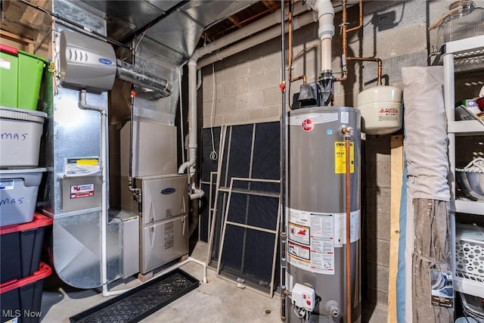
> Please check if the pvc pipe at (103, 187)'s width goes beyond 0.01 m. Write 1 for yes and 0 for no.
1
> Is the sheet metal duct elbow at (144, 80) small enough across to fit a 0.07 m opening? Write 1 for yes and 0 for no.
0
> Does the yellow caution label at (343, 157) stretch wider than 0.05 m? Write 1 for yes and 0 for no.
1
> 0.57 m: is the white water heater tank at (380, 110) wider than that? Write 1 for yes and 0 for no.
0
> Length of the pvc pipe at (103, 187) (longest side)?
1.51 m.
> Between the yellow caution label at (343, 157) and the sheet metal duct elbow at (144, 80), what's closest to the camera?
The yellow caution label.
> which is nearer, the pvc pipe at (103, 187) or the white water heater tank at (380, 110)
The white water heater tank.
